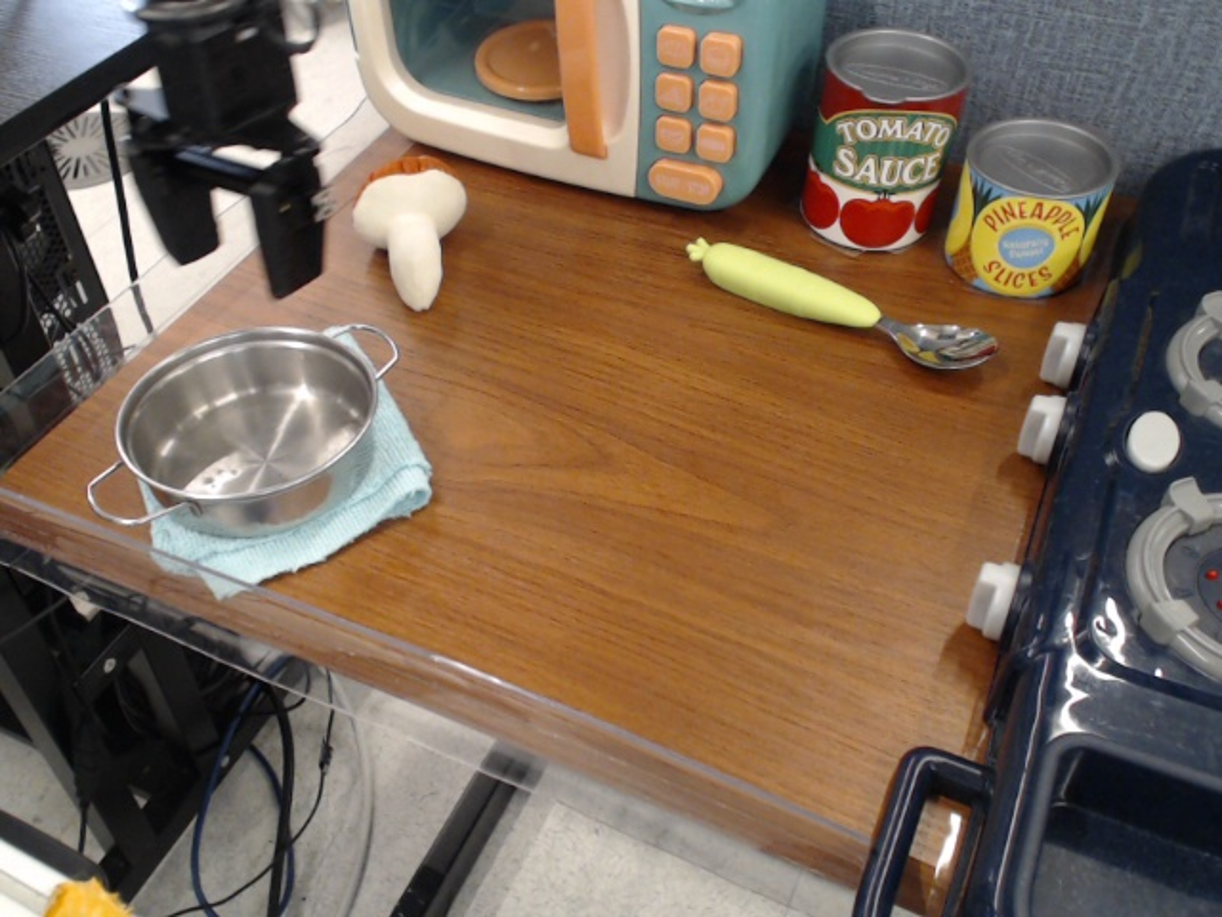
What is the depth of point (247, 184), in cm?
44.7
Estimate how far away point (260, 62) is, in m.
0.437
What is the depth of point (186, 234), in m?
0.486
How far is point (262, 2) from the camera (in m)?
0.429
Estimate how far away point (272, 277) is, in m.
0.457
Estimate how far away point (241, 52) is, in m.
0.428
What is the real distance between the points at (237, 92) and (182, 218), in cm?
7.2
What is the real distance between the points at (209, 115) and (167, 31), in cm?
3.1
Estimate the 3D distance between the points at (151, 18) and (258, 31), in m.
0.041
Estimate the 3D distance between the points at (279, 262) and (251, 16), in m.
0.090
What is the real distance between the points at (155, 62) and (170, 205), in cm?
6.5
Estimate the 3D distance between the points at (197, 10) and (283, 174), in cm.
6.2
